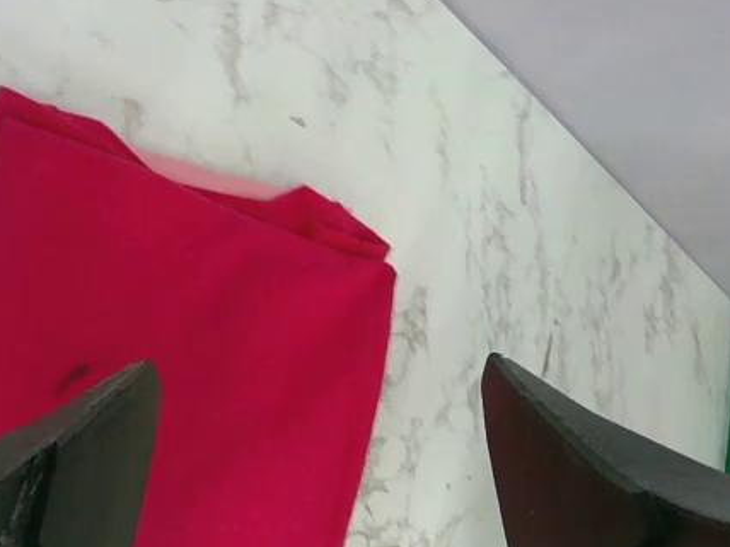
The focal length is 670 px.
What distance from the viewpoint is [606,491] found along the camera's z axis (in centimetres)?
8.5

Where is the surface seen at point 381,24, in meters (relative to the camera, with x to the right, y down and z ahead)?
(0.011, -0.181, 0.494)

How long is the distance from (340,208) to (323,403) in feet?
0.41

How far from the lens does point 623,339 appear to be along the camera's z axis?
2.160 feet

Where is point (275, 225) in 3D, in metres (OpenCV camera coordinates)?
(-0.052, -0.027, 0.383)

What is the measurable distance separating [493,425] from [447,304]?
0.37 meters

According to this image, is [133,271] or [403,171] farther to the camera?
[403,171]

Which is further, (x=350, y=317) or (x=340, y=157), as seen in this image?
(x=340, y=157)

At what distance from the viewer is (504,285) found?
0.55 metres

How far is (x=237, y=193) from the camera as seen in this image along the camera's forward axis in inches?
15.88

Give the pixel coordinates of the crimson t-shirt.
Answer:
(168, 374)

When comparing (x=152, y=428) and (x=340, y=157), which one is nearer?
(x=152, y=428)

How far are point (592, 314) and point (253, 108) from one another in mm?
377

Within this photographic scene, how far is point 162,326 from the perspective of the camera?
0.32m

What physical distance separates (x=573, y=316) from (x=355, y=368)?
0.970 ft

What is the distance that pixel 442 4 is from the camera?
0.54 meters

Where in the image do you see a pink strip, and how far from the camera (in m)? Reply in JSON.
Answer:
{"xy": [217, 176], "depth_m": 0.397}

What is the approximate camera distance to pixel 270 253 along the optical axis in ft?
1.19

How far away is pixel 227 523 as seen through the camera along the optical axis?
0.33m
